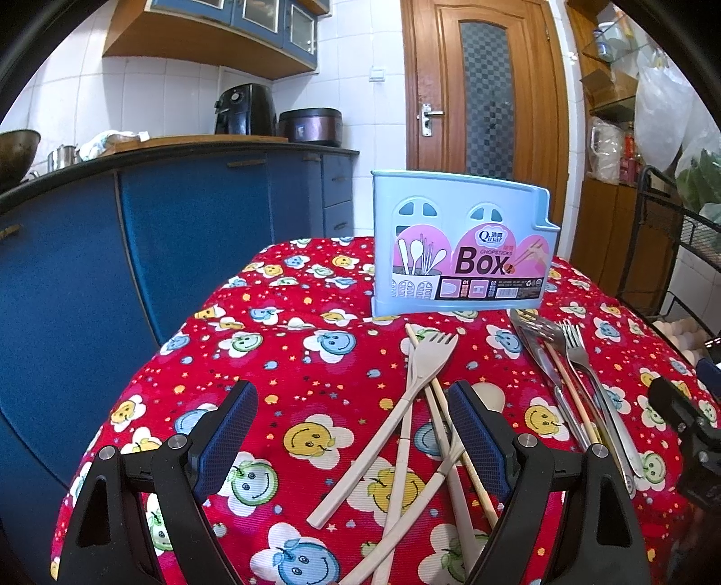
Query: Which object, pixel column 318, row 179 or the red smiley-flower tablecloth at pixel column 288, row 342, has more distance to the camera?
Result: As for pixel column 318, row 179 and the red smiley-flower tablecloth at pixel column 288, row 342, the farther away is pixel column 318, row 179.
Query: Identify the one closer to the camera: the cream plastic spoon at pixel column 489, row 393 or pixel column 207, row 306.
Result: Of the cream plastic spoon at pixel column 489, row 393 and pixel column 207, row 306, the lower depth value goes to the cream plastic spoon at pixel column 489, row 393.
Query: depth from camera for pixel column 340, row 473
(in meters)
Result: Relative to the camera, pixel column 340, row 473 sits at a depth of 0.123 meters.
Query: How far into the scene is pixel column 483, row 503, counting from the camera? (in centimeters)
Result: Pixel column 483, row 503 sits 10.0 centimeters from the camera.
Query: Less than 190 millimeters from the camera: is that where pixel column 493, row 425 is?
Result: Yes.
